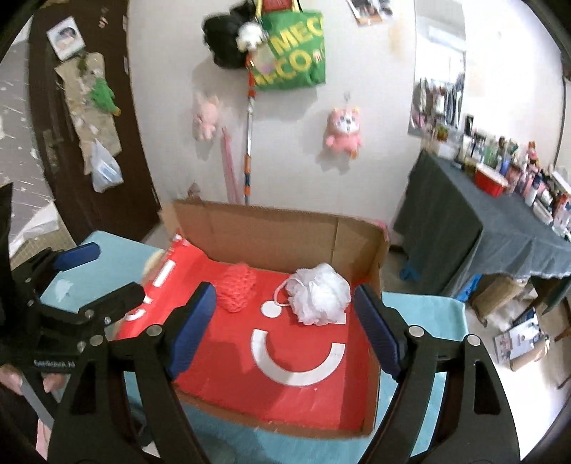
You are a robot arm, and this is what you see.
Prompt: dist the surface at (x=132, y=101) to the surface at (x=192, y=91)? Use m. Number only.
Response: 0.551

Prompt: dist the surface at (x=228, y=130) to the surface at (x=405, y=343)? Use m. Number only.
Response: 1.288

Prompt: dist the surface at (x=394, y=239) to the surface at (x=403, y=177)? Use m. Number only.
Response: 0.447

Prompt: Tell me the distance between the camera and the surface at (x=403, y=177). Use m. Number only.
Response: 1.064

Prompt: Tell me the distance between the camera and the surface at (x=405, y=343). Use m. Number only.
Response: 0.067

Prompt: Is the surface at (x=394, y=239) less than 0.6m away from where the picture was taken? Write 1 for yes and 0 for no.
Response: 0

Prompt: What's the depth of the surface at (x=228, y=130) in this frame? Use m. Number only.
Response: 1.147

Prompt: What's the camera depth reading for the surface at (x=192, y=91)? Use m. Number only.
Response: 1.029

